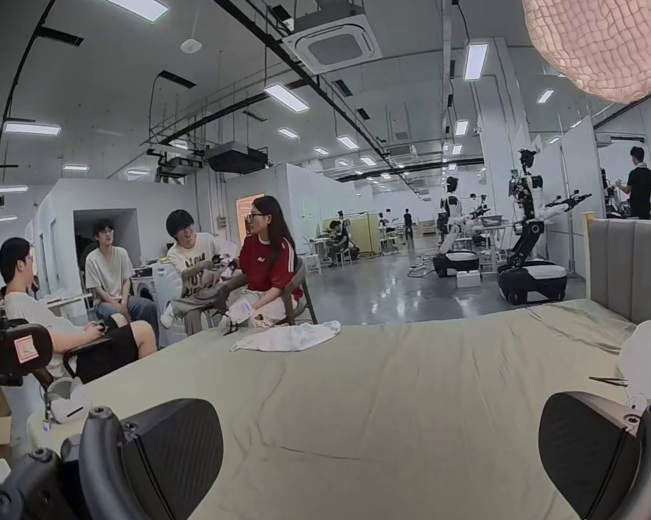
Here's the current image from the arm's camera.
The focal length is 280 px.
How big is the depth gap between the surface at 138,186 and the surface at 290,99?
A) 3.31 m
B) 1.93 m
B)
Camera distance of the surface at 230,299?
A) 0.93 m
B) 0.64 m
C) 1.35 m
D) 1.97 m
D)
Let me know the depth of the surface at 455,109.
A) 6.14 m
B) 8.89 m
A)
